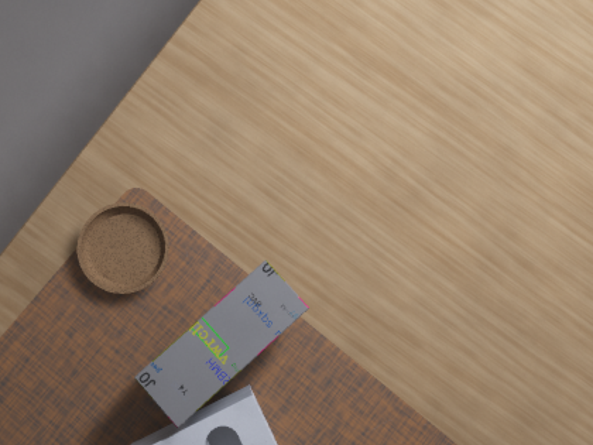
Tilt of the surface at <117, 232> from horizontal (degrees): 0
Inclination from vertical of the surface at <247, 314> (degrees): 90
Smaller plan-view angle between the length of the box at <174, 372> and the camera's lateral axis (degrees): 42
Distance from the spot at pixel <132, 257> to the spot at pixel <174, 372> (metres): 0.12
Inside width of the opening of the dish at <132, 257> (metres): 0.07
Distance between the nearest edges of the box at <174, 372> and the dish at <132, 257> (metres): 0.05
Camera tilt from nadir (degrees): 10
